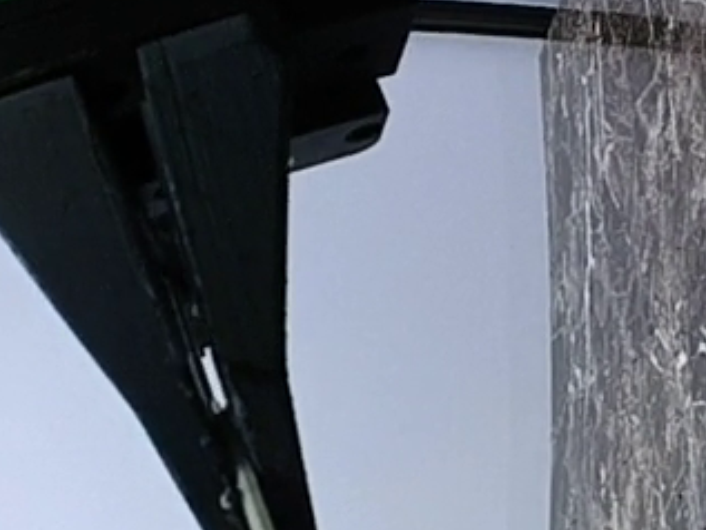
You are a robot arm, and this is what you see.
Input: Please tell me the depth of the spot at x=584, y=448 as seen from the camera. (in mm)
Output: 583 mm.
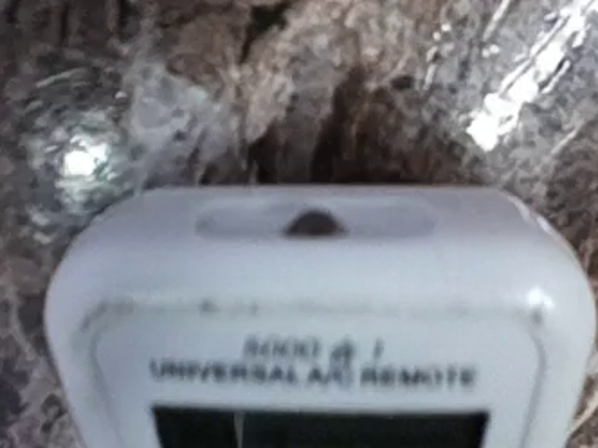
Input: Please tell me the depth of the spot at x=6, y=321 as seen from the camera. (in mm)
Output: 76 mm.
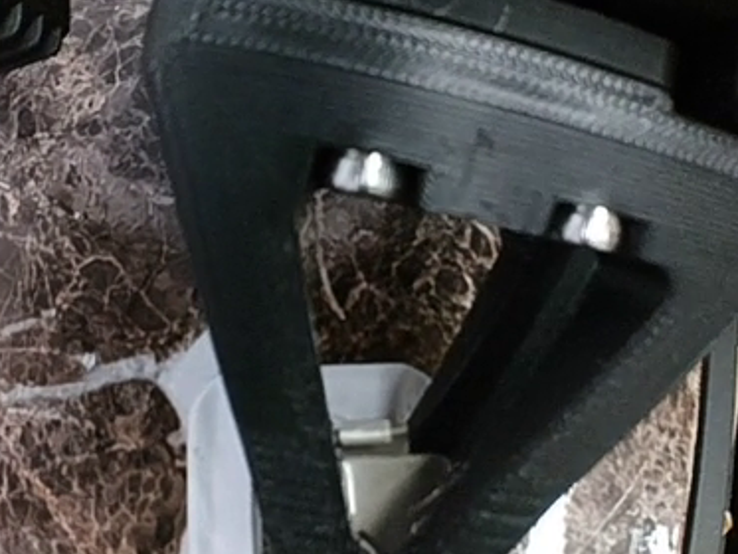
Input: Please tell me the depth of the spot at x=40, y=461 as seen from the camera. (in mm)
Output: 126 mm.
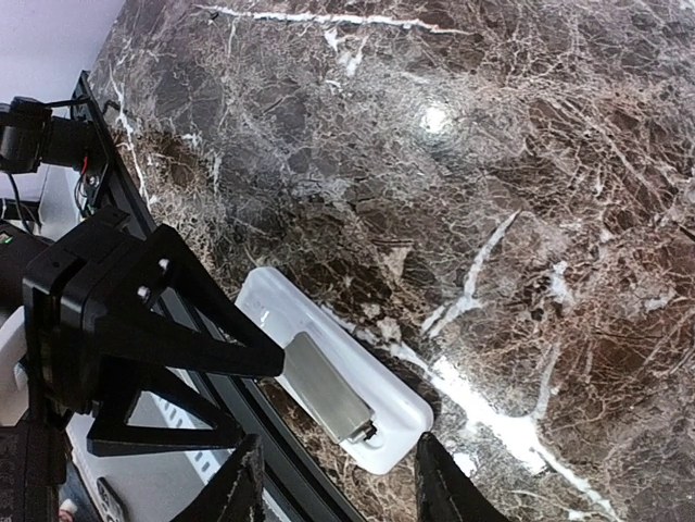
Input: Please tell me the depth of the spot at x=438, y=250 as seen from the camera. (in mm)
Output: 171 mm.
